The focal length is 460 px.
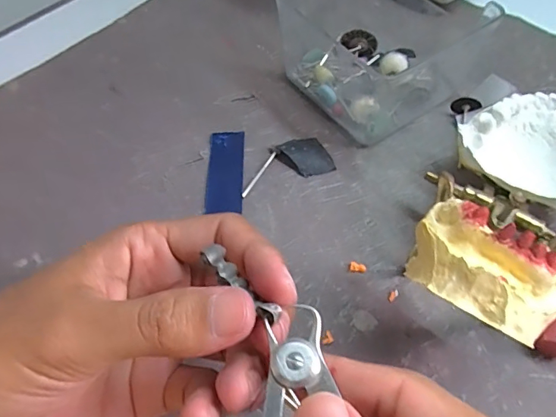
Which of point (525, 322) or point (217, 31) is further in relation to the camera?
point (217, 31)

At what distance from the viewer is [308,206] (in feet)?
0.843

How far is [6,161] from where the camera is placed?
0.273 metres

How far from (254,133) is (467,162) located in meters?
0.124

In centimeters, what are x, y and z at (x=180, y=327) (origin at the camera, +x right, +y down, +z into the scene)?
(-2.8, 3.5, 13.3)

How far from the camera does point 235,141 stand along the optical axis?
0.280m

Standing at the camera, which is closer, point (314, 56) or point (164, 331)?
point (164, 331)

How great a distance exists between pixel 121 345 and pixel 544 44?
1.144 feet

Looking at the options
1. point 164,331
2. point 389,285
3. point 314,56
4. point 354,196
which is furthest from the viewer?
point 314,56

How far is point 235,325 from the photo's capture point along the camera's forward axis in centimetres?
13.3

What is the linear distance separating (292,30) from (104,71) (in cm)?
13.2

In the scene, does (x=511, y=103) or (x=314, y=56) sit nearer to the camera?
(x=511, y=103)

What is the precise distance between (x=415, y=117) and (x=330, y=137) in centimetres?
5.6

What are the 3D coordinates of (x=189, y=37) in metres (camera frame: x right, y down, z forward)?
(-0.064, -0.124, 0.330)

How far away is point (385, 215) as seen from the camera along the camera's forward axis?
25.5cm

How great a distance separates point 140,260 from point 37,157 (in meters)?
0.153

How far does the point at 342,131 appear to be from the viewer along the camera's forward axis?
28.5 cm

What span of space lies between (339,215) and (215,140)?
8.9cm

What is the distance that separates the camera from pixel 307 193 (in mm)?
262

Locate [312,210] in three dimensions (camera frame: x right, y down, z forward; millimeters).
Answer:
(19, 1, 255)

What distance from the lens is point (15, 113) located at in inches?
11.54

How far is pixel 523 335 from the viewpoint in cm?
15.7

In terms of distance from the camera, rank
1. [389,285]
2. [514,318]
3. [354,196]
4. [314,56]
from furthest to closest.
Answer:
[314,56]
[354,196]
[389,285]
[514,318]
